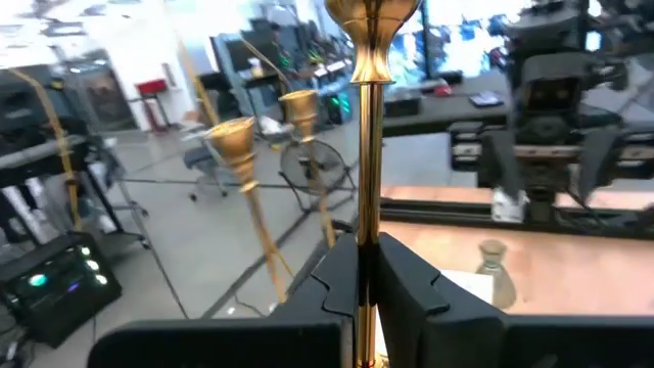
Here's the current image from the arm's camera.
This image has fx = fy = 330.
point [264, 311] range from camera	1.78 m.
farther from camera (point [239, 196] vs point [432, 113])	Point [239, 196].
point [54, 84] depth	2.06 m.
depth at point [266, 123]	4.73 m.
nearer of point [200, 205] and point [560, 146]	Point [560, 146].
